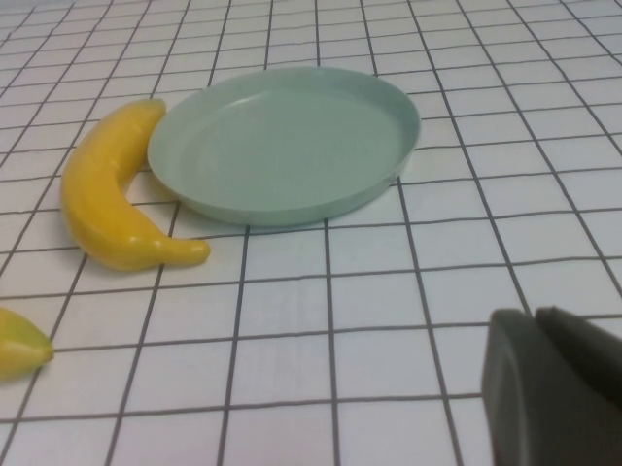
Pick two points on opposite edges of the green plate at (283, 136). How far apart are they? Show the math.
Physical size ≈ 18.3 cm
Edges: (149, 147), (414, 147)
Size in pixels = 414 - 149 = 265 px
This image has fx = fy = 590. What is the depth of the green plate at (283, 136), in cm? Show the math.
Depth = focal length × physical size / size in pixels = 590 × 18.3 / 265 = 40.7 cm
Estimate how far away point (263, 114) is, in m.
0.470
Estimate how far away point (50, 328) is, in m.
0.319
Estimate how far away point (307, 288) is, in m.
0.323
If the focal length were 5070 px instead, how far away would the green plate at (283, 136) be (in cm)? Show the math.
Depth = focal length × physical size / size in pixels = 5070 × 18.3 / 265 = 350.1 cm
